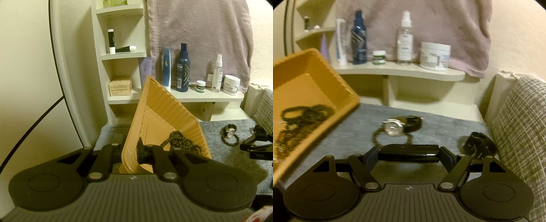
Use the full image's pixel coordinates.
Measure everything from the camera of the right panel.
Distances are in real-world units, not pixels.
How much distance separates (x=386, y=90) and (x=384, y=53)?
0.305ft

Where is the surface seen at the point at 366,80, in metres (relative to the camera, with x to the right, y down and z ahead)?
(-0.129, -0.116, 0.369)

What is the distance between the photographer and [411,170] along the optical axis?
0.169 m

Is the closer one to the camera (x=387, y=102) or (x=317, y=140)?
(x=317, y=140)

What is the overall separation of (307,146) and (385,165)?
0.132m

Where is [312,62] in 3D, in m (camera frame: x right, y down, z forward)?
(-0.256, -0.148, 0.245)

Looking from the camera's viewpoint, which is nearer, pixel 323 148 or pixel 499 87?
pixel 323 148

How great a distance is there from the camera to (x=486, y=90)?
0.340 metres

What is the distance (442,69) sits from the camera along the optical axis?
9.82 inches

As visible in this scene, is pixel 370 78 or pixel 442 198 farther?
pixel 370 78

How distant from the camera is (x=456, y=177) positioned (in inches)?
2.46

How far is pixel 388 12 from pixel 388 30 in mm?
52

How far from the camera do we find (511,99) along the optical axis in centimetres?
19.3

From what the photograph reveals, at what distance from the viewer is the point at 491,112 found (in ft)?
1.080

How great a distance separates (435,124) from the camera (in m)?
0.257

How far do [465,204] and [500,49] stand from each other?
1.323ft

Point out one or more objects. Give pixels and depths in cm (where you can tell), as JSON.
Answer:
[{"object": "grey mat", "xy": [354, 136], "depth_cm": 21.8}, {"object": "black watch", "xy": [477, 145], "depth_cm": 17.0}, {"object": "slim black case", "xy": [409, 152], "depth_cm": 12.4}, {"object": "bead bracelet", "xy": [377, 138]}, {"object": "checked cushion", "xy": [520, 136]}, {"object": "white jar", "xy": [435, 55], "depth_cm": 23.1}]

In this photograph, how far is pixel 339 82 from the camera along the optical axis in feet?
0.868
